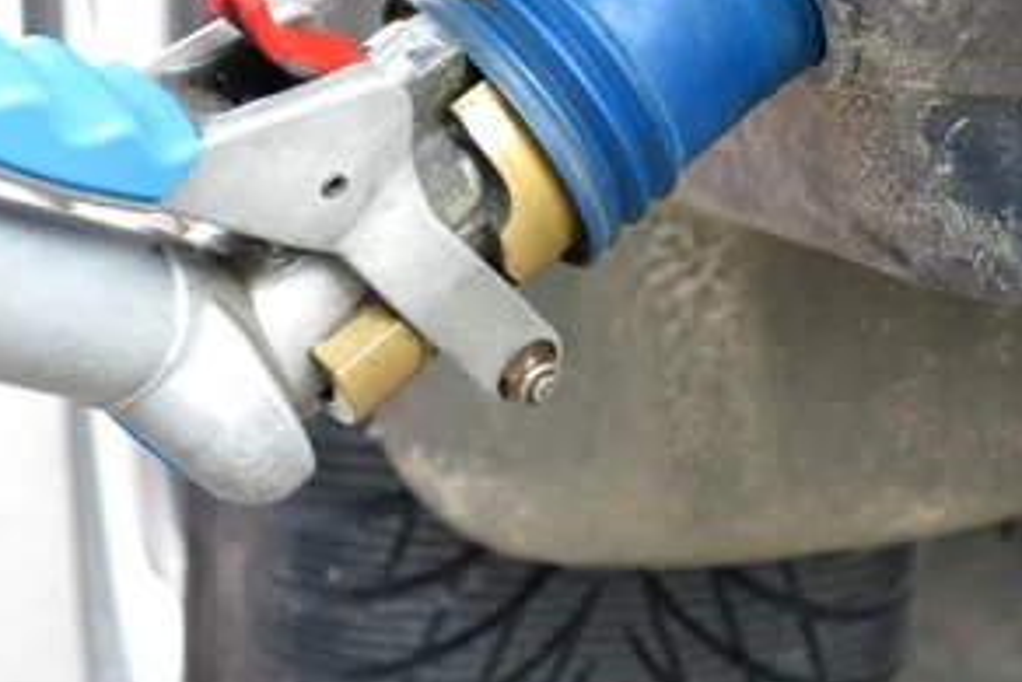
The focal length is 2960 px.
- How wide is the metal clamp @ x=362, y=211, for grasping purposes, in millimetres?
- Around 38 millimetres.
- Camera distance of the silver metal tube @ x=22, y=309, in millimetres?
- Around 617 millimetres.
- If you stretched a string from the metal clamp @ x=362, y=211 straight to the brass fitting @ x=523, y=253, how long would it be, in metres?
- Around 0.046 metres.
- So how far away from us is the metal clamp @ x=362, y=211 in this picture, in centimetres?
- Around 65.7 centimetres.
